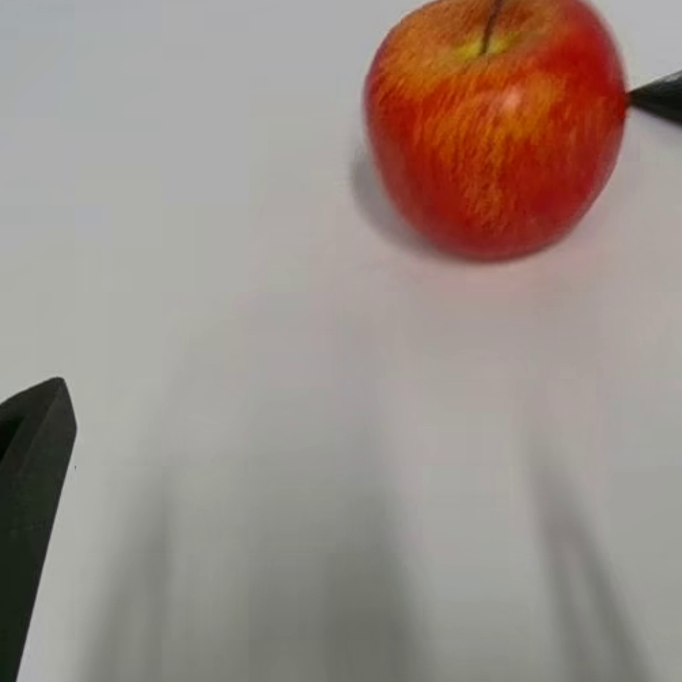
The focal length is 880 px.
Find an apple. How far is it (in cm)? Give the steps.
Pixel: (495, 78)
Opposite edges: (371, 151), (626, 91)
Size in pixels = sqrt((626 - 371)^2 + (151 - 91)^2) = 262 px
Actual size: about 7.7 cm
Distance from the camera = focal length * actual size / size in pixels = 880 * 7.7 / 262 = 25.9 cm
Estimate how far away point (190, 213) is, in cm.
33.4
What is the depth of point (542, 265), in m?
0.284
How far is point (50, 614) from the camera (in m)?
0.227
